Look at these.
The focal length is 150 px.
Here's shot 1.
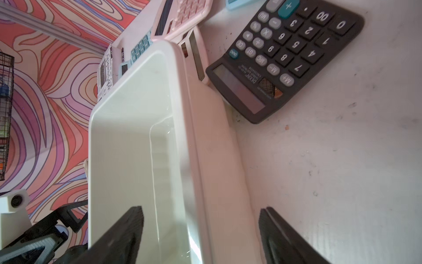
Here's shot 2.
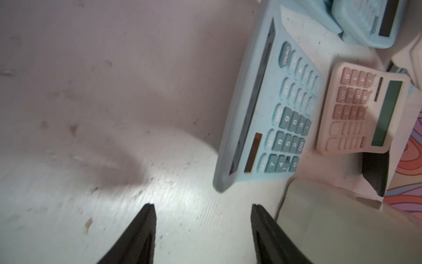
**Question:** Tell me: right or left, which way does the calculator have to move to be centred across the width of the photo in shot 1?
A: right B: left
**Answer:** B

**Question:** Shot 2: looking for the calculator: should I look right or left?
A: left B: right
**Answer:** B

